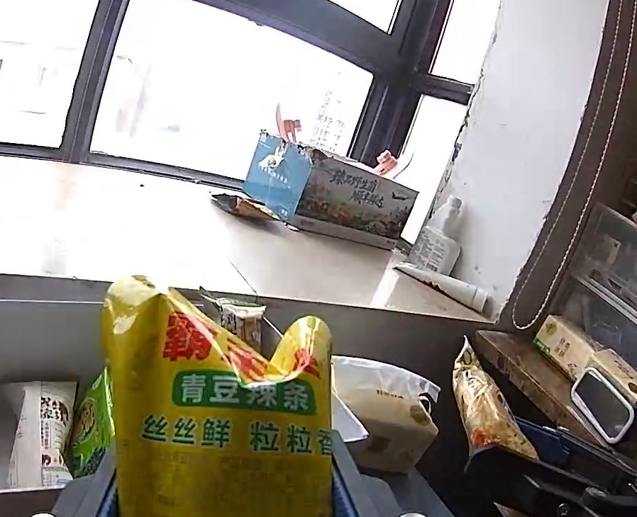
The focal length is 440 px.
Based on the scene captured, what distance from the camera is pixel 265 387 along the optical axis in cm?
9.4

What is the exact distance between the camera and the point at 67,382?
341 millimetres

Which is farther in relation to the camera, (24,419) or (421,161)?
(421,161)

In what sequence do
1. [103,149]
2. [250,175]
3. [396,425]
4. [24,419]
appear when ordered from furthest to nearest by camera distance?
1. [250,175]
2. [103,149]
3. [396,425]
4. [24,419]

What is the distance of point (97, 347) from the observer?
36.5cm

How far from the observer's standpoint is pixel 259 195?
94.3cm

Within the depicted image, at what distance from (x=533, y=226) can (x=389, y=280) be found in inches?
12.58

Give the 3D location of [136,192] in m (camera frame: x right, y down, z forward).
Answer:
(-0.311, -0.124, 0.710)

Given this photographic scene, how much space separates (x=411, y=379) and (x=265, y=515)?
1.300 ft

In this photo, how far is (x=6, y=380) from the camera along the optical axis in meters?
0.313

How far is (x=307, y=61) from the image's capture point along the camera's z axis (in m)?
1.018

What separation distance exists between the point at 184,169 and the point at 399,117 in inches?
23.05

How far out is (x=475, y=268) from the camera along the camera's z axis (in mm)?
881

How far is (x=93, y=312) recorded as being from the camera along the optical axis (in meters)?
0.356

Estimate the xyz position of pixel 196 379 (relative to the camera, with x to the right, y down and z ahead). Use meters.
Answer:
(-0.027, 0.027, 0.091)

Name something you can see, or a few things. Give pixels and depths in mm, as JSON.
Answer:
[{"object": "glossy yellow foil pouch", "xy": [230, 496], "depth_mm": 82}]

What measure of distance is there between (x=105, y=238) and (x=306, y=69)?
0.744m

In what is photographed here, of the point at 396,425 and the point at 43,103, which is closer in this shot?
the point at 396,425
